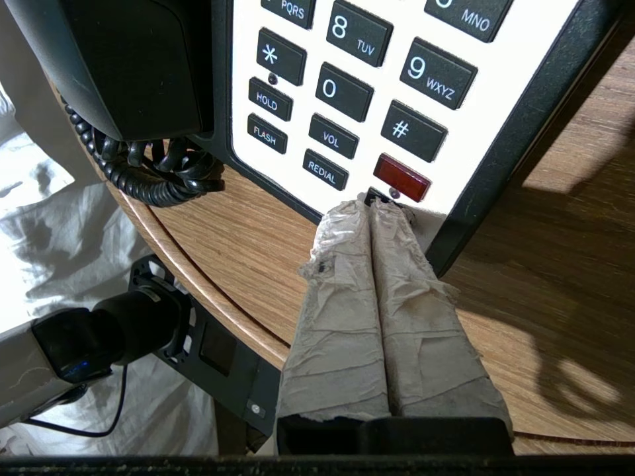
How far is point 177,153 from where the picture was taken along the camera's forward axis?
169mm

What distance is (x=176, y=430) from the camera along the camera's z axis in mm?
940

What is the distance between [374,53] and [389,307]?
5.5cm

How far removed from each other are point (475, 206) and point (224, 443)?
1.13 metres

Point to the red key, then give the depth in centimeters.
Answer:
(403,178), 10.8 centimeters

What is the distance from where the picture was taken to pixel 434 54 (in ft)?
0.28

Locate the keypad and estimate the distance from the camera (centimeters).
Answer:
(368, 79), 9.8 centimeters

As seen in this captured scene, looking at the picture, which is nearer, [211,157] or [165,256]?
[211,157]

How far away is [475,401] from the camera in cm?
7.0

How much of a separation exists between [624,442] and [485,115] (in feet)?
0.44

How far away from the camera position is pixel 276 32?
4.11 inches

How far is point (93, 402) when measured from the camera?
2.424 feet

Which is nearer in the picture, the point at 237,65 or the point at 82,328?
the point at 237,65

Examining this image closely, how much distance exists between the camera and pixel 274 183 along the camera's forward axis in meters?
0.14

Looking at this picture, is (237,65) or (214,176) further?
(214,176)

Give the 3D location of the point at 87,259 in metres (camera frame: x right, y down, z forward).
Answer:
(-0.345, 0.033, 0.645)

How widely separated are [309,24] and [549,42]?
0.168 ft

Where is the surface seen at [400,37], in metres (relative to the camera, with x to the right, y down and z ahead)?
(0.017, -0.042, 0.088)

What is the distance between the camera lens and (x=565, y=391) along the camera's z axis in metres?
0.15
